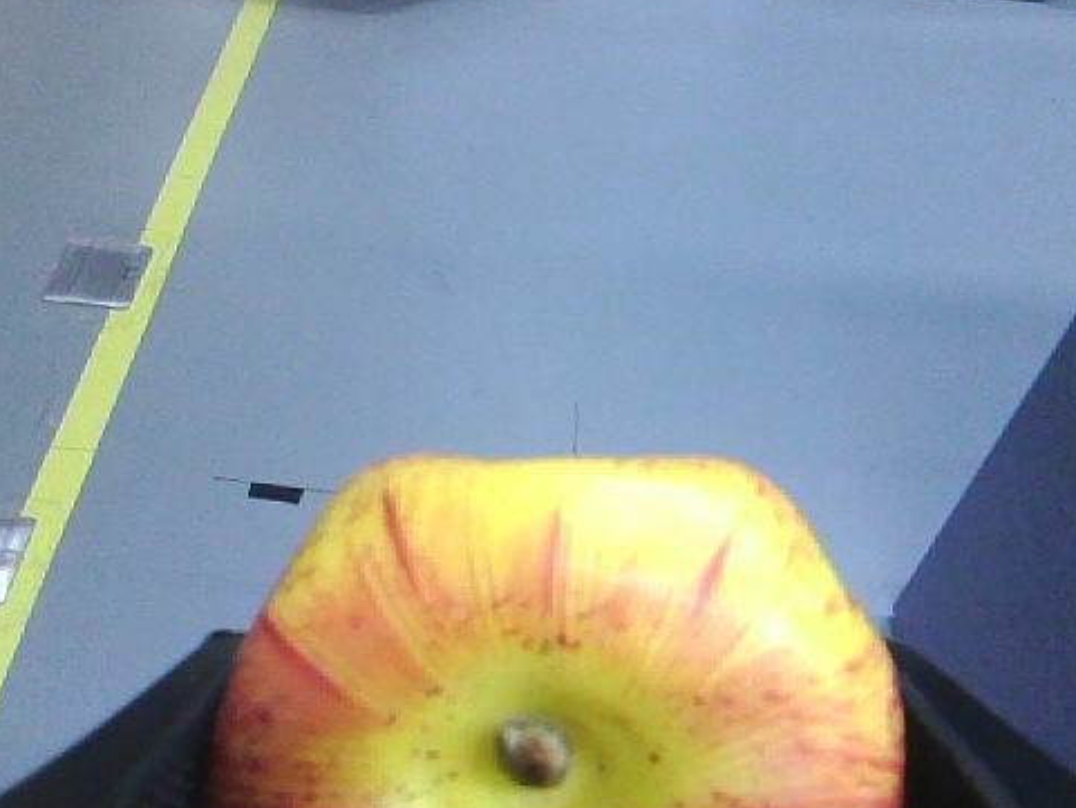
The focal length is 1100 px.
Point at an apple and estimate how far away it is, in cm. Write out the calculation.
Position in the image: (558, 737)
Endpoints: (215, 734), (900, 734)
Size in the image = 900 - 215 = 685 px
Real size ≈ 6.4 cm
Depth = focal length * real size / size in the image = 1100 * 6.4 / 685 = 10.3 cm
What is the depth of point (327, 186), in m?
1.629
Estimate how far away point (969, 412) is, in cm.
143.0
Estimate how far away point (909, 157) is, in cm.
172.1
